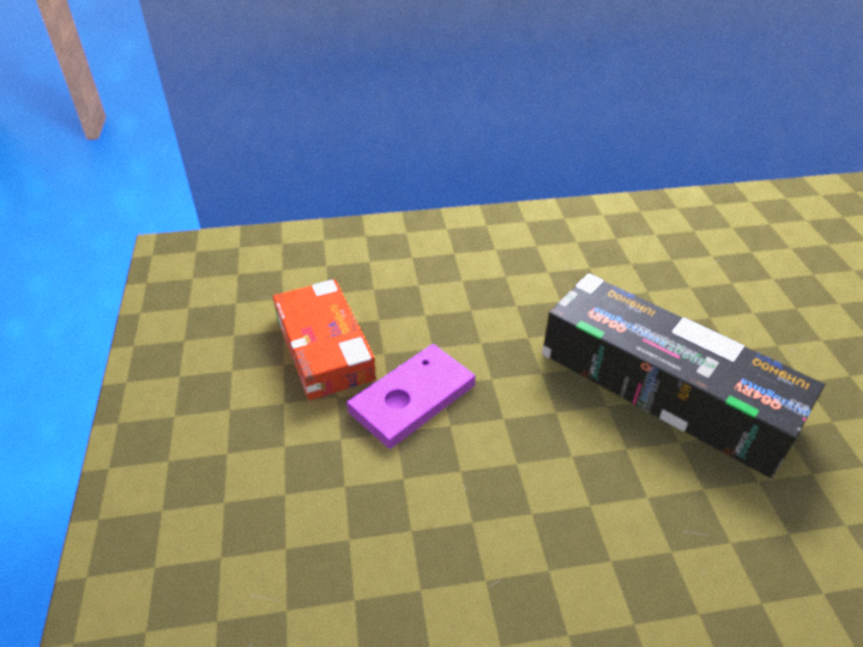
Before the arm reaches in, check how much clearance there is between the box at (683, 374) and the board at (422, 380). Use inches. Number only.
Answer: 2.3
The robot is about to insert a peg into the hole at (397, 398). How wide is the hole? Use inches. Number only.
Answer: 0.7
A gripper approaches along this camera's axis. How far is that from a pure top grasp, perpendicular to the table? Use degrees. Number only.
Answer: 46
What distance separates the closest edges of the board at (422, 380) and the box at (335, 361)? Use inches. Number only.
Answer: 0.3
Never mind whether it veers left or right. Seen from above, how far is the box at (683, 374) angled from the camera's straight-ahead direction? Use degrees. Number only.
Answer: 51
